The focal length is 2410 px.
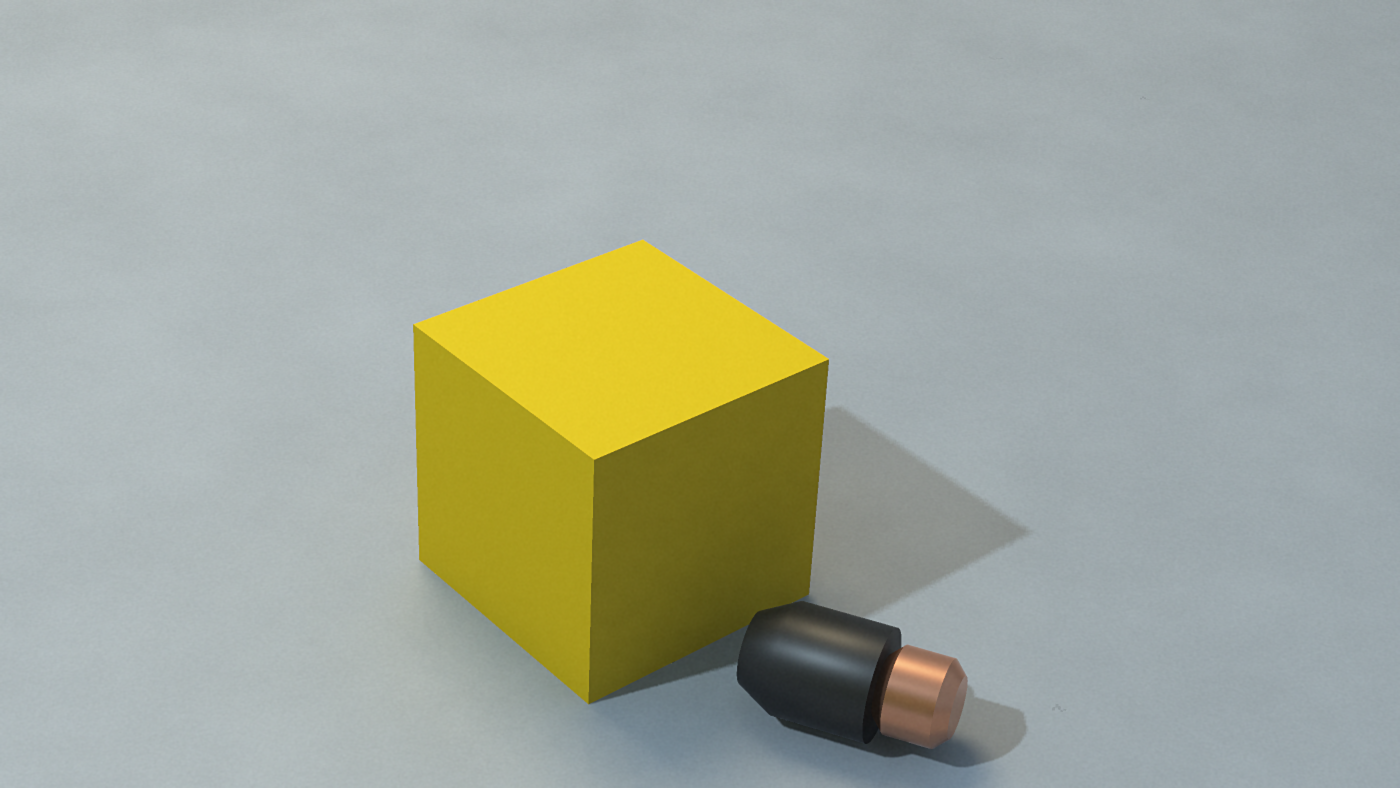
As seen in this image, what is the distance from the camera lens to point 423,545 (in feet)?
1.534

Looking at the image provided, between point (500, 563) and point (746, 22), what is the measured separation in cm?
28.4

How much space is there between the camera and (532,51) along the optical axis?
2.186 feet

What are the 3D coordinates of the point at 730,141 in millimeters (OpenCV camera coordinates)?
(8, -66, 626)

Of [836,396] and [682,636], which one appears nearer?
[682,636]

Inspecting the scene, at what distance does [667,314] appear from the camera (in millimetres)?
448

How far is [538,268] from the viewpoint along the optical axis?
0.567m

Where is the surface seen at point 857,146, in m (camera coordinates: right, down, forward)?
(0.041, -0.064, 0.627)

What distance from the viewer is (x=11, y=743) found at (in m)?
0.422

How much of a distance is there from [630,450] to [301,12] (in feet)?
1.017

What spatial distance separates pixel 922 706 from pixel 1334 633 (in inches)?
3.77

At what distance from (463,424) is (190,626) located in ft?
0.215

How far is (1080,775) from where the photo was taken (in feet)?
1.400

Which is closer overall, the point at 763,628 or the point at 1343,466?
the point at 763,628

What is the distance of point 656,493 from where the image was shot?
16.64 inches

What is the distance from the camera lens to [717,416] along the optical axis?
1.391ft

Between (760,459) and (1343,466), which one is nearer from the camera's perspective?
(760,459)
